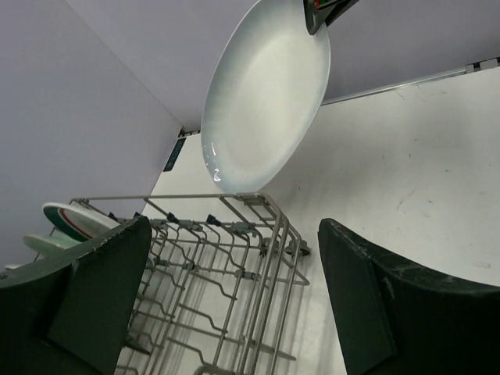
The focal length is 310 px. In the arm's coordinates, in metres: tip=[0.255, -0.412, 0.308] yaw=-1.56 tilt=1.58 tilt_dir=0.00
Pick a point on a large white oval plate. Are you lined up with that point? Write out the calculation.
Large white oval plate: at (268, 86)
Where the gripper would land if it went straight down: (367, 350)
Offset right in the image ≈ -0.023 m
Offset up in the image ≈ 0.311 m
Image right, in the arm's axes = (cos(yaw), sin(yaw)) = (cos(-1.56), sin(-1.56)) = (0.011, -1.000)
Image up, in the arm's axes = (-sin(yaw), cos(yaw)) = (1.000, 0.011)
Move = offset right × image right + offset up × image up = -0.023 × (0.011, -1.000) + 0.311 × (1.000, 0.011) = (0.311, 0.026) m
Target = tip + move = (0.255, -0.412) + (0.311, 0.026) = (0.566, -0.386) m
Distance to move = √(0.311² + 0.026²) = 0.312 m
Lined up (within 0.02 m)? 0.312 ≥ 0.02, so no
